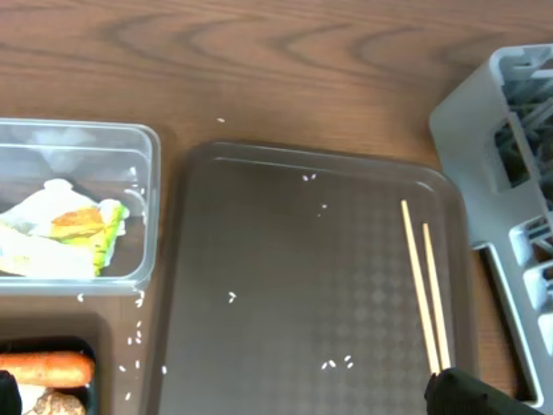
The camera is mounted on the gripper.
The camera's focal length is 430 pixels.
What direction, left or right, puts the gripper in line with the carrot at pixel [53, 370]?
left
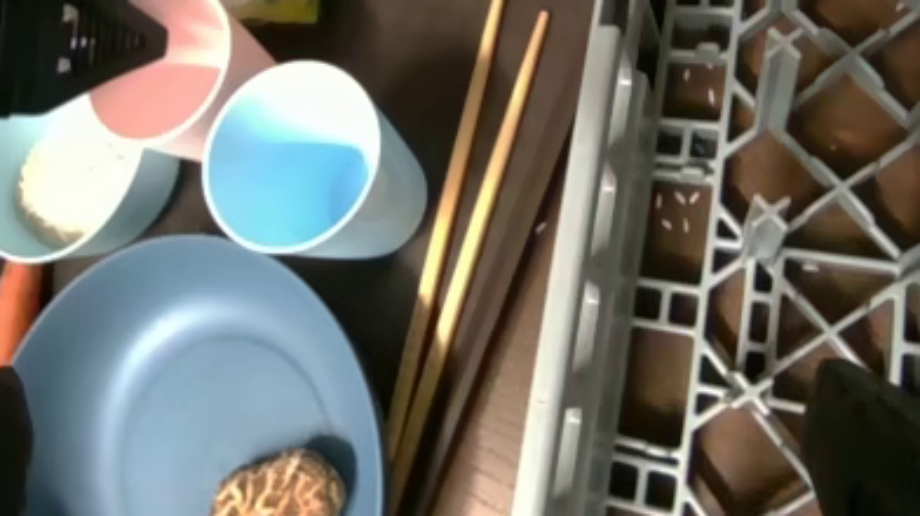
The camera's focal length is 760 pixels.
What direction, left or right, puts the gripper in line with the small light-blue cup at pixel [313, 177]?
left
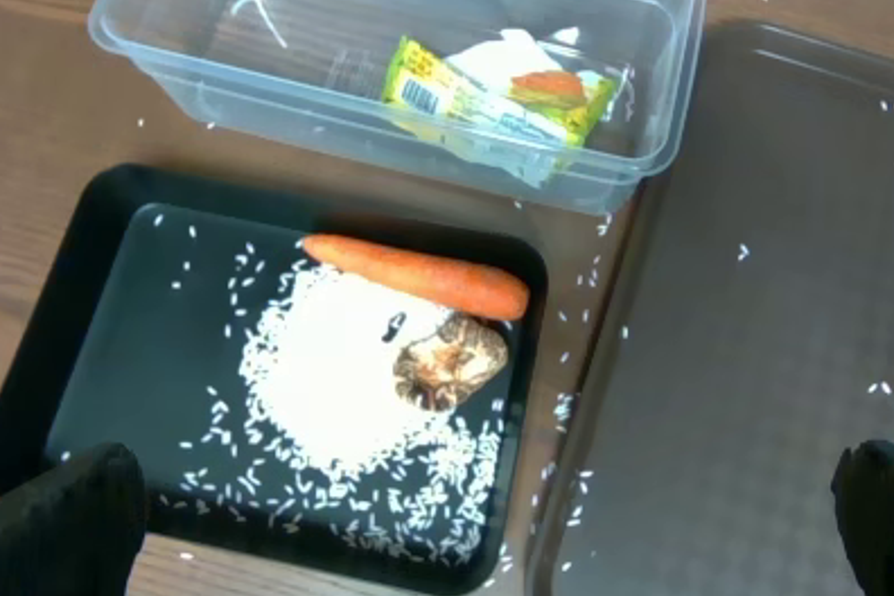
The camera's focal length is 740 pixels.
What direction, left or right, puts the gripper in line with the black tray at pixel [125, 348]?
left
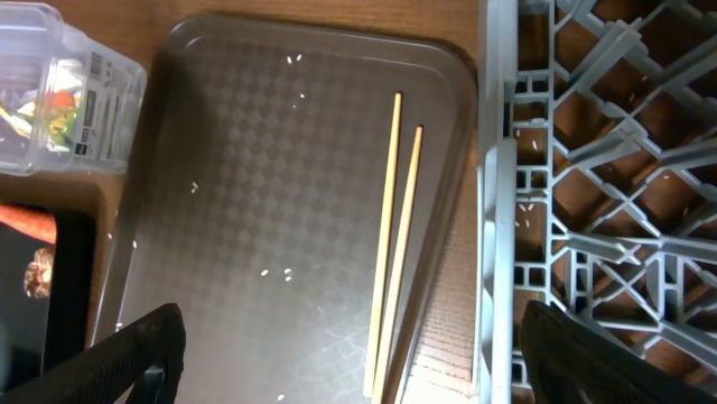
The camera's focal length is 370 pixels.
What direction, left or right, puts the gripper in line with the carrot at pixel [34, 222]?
left
